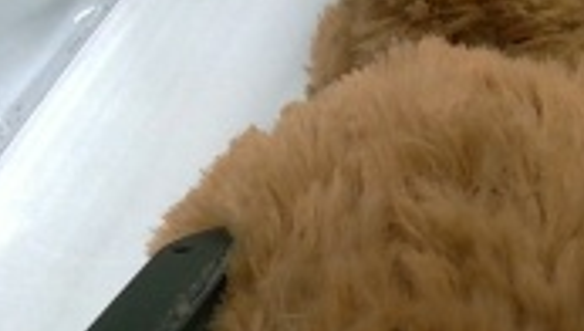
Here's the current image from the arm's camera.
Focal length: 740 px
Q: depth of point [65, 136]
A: 28 centimetres from the camera.
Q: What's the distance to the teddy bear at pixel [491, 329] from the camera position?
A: Looks like 8 centimetres.
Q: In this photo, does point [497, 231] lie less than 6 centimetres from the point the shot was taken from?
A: Nope
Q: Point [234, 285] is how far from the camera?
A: 9 centimetres or so.
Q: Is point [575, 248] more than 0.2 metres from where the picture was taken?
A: Nope
